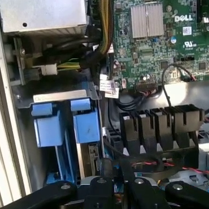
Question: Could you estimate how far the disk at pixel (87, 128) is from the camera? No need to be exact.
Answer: 196 mm

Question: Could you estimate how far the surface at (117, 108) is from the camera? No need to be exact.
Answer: 338 mm

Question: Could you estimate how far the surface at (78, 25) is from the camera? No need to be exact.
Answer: 166 mm

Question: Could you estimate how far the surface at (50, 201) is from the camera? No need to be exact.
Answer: 92 mm

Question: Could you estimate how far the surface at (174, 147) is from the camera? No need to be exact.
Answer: 275 mm

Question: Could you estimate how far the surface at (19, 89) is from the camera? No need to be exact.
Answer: 185 mm

